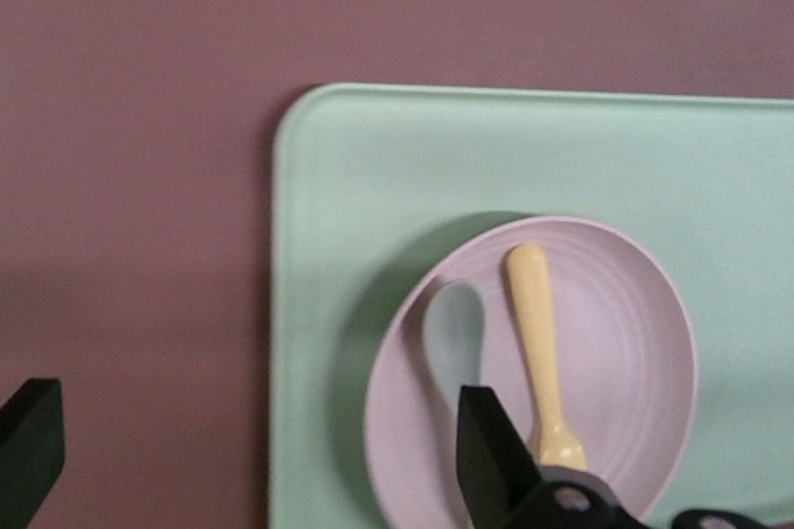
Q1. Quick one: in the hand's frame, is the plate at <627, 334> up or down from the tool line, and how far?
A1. 49 mm down

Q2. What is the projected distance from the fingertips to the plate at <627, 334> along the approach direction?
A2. ~206 mm

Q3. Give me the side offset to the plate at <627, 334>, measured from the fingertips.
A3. 192 mm right

